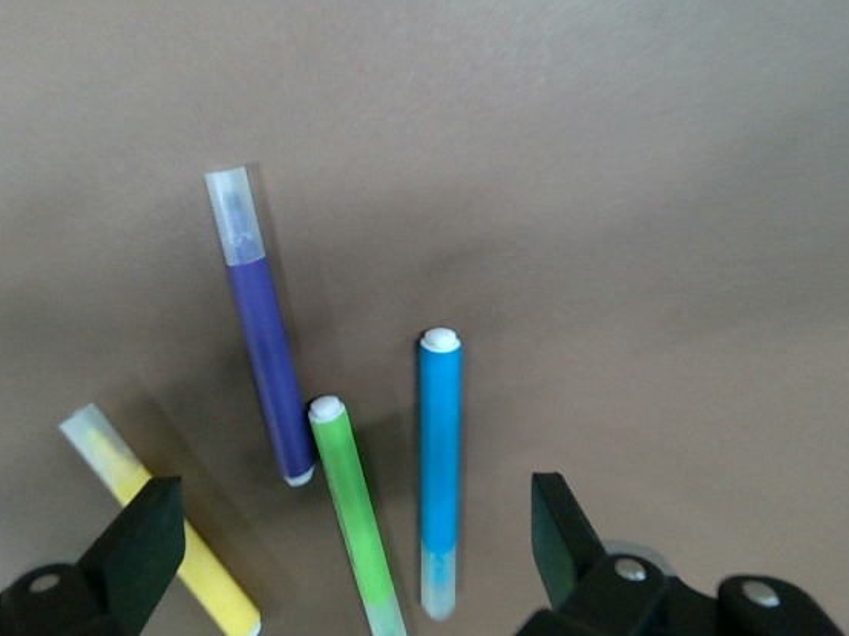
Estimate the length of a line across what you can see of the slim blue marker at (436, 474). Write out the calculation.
Real size ≈ 1.7 cm
Endpoints: (419, 474), (460, 474)
Size in the image = 460 − 419 = 41 px
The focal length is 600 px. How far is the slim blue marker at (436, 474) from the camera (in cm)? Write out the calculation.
Depth = focal length × real size ÷ size in the image = 600 × 1.7 ÷ 41 = 24.9 cm
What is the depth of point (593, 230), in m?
0.225
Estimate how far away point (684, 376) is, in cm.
23.8
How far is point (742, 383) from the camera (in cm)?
23.8
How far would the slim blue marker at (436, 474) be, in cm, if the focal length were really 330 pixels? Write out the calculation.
Depth = focal length × real size ÷ size in the image = 330 × 1.7 ÷ 41 = 13.7 cm
